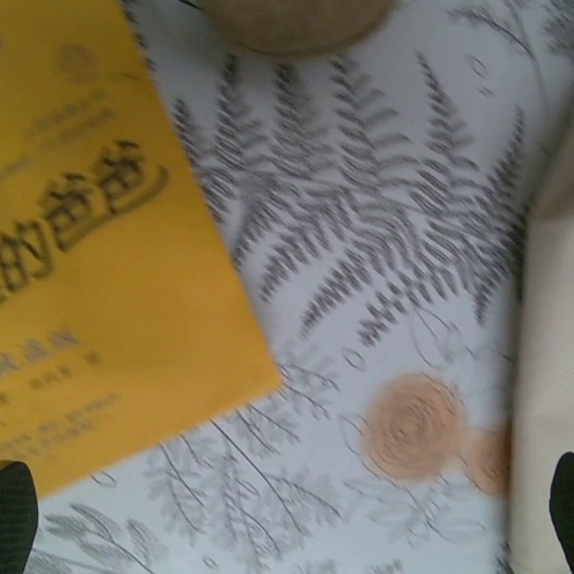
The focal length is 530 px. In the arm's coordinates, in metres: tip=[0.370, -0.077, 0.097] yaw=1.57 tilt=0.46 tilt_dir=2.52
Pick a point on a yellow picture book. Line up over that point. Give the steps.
Yellow picture book: at (47, 312)
Where the gripper would land: (231, 389)
Error right in the picture ≈ -0.049 m
Error up in the picture ≈ 0.024 m
Picture right, in the arm's axes = (cos(yaw), sin(yaw)) = (cos(1.57), sin(1.57)) = (0.001, 1.000)
Picture up, in the arm's axes = (-sin(yaw), cos(yaw)) = (-1.000, 0.001)
Move = error right × picture right + error up × picture up = -0.049 × (0.001, 1.000) + 0.024 × (-1.000, 0.001) = (-0.024, -0.049) m
Target = tip + move = (0.370, -0.077) + (-0.024, -0.049) = (0.346, -0.126) m
Length of the move = √((-0.024)² + (-0.049)²) = 0.055 m
Lined up before moving (within 0.02 m)? 0.055 ≥ 0.02, so no
